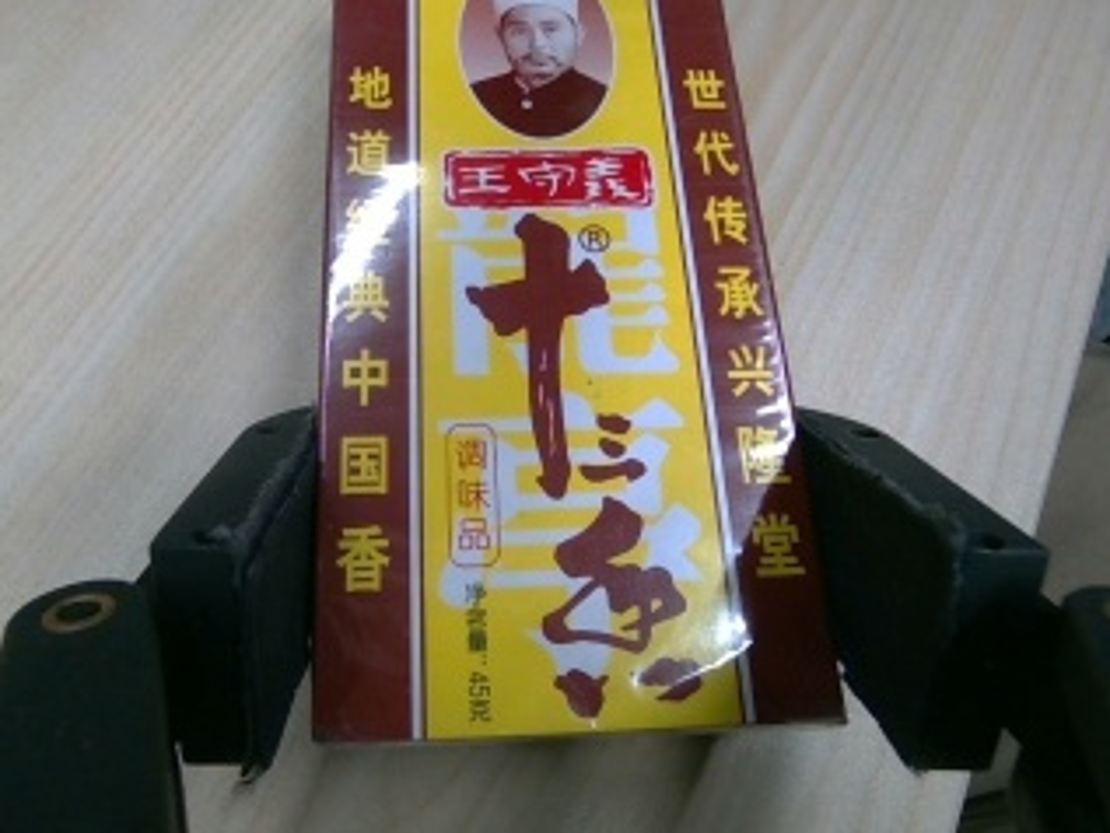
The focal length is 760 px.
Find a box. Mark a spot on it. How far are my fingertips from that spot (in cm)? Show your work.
Where the fingertips would meet: pixel (554, 463), depth ≈ 11.4 cm
Box: pixel (569, 561), depth ≈ 7.8 cm
Ahead = object depth - fingertip depth = 7.8 - 11.4 = -3.6 cm
Right of the fingertips ≈ -0.1 cm
Down from the fingertips ≈ 0.8 cm
Distance = sqrt(ahead^2 + right^2 + down^2) = sqrt((-3.6)^2 + (-0.1)^2 + 0.8^2) = 3.7 cm
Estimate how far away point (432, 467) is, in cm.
8.1
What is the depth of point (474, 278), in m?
0.088
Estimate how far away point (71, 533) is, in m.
0.111
